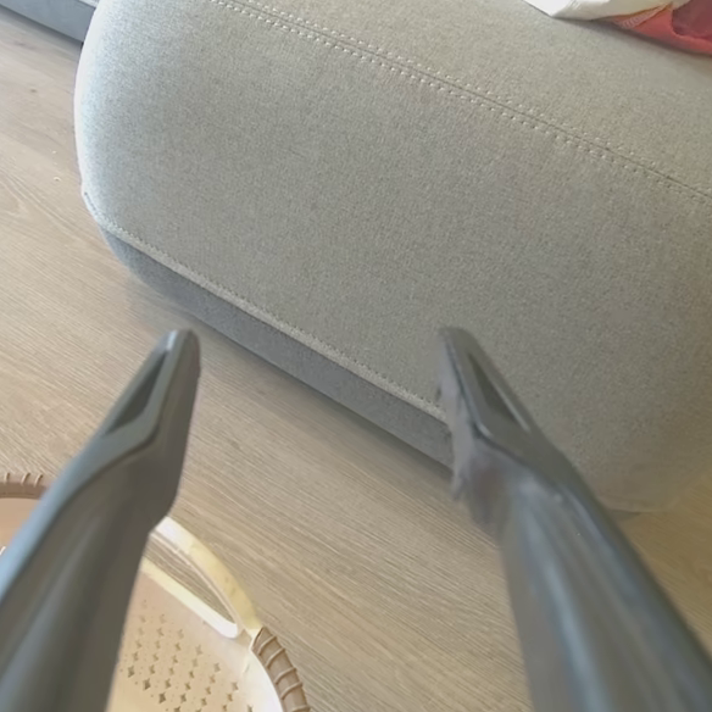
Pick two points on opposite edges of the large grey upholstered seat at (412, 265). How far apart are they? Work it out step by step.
Real size: about 33.5 cm
Edges: (343, 403), (539, 13)
Size in pixels = sqrt((539 - 343)^2 + (403 - 13)^2) = 436 px
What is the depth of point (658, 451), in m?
0.393
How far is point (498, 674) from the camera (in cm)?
42.9
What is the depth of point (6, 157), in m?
0.787
